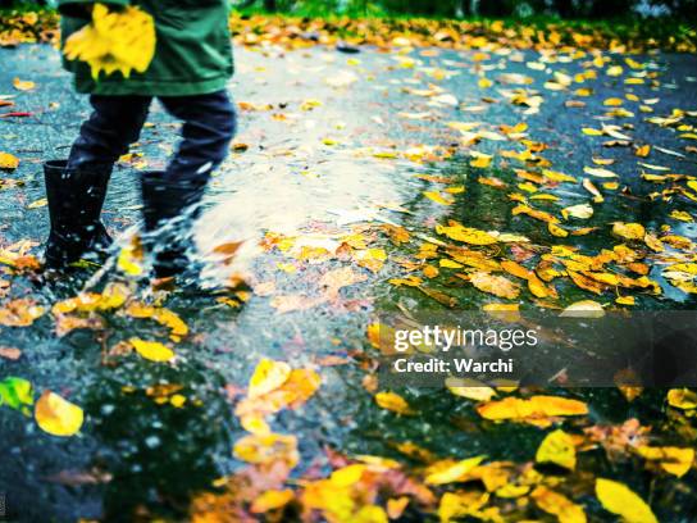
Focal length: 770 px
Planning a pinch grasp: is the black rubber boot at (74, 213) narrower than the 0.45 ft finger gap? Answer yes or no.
Yes.
